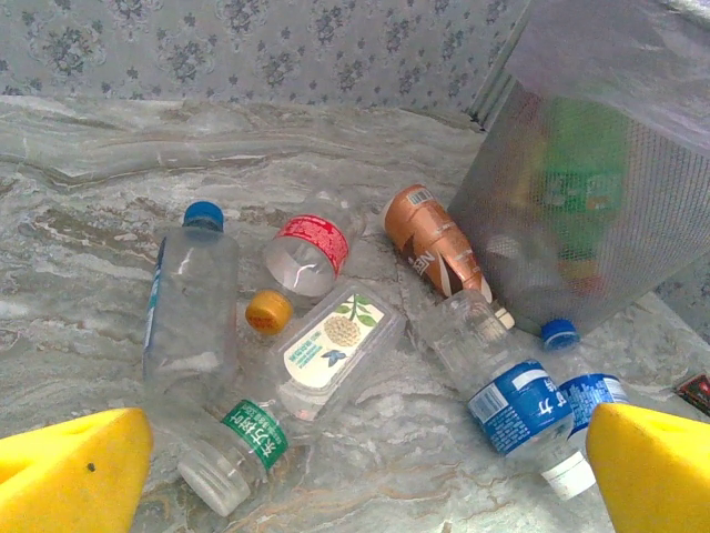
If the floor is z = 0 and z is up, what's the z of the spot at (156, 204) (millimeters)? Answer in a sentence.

Its height is 0 millimetres.

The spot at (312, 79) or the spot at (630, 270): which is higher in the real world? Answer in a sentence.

It's the spot at (630, 270).

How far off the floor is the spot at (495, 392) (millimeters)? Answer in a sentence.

Its height is 46 millimetres.

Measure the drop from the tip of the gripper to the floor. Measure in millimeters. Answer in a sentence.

I'd estimate 199 millimetres.

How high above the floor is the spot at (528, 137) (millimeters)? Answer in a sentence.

Its height is 162 millimetres.

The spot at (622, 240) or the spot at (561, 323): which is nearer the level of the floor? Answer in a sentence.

It's the spot at (561, 323).

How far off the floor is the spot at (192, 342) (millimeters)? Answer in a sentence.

It's 54 millimetres up.

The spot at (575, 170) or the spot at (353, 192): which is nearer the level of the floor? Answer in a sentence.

The spot at (353, 192) is lower.

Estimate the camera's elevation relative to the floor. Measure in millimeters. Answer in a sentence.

The camera is at 285 millimetres.

